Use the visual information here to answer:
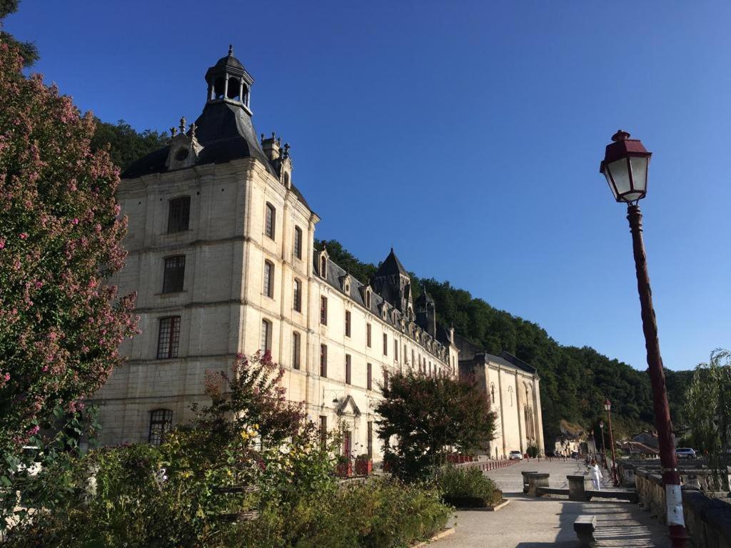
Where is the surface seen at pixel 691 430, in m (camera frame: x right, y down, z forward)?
(8.92, 4.29, 15.66)

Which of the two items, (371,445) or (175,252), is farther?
(371,445)

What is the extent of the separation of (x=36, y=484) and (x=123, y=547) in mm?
1390

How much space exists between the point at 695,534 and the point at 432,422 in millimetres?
10436

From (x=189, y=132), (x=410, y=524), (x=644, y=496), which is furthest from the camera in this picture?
(x=189, y=132)

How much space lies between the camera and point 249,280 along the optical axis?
25344mm

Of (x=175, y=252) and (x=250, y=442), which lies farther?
(x=175, y=252)

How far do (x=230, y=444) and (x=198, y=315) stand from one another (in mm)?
17305

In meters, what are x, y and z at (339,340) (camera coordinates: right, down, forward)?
(-1.67, 4.22, 36.59)

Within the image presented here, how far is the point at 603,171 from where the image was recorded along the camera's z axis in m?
5.77

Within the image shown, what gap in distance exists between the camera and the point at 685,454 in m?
58.7

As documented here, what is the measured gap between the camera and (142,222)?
2772cm

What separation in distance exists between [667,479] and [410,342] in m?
47.6

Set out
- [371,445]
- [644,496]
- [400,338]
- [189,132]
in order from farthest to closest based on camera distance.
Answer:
[400,338] > [371,445] > [189,132] > [644,496]

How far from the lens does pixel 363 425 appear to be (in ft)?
125

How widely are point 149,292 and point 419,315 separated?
44.9 metres

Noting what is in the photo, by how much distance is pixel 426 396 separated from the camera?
18.8m

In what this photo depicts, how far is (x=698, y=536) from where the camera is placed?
8.16 m

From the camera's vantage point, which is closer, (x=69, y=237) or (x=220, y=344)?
(x=69, y=237)

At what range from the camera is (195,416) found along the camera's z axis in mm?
23641

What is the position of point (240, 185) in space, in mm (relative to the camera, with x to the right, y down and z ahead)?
(-5772, -4085, 26516)

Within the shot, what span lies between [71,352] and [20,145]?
313 centimetres

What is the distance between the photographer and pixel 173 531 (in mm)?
6473
